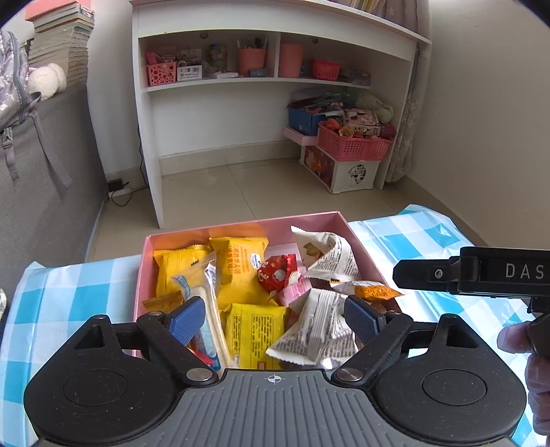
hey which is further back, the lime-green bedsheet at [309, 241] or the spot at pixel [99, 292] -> no lime-green bedsheet in view
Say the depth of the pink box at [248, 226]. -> 31.7 centimeters
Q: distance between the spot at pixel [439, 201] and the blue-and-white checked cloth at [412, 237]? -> 75.8 centimeters
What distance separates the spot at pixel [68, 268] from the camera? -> 28.3 centimeters
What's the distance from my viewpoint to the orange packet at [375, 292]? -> 22.1 centimeters
